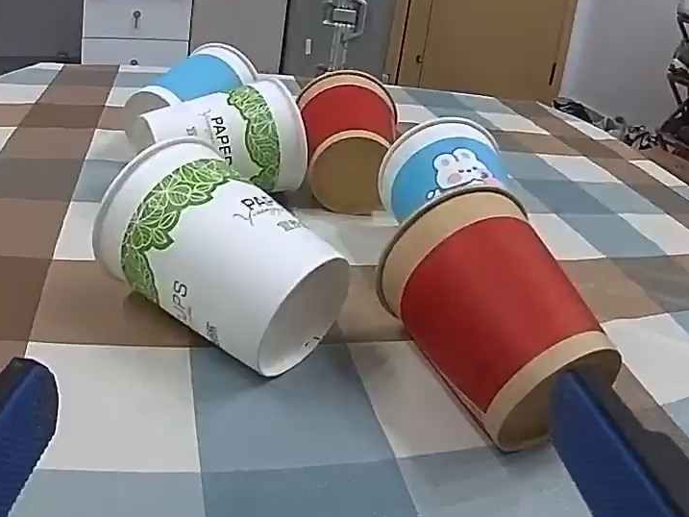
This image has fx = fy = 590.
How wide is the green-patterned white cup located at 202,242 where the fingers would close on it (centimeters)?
6.6
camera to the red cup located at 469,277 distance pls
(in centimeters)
22.7
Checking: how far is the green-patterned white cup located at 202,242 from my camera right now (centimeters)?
23.5
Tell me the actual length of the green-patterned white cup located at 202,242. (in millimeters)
115
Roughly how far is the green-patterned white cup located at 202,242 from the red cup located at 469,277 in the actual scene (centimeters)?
10.7
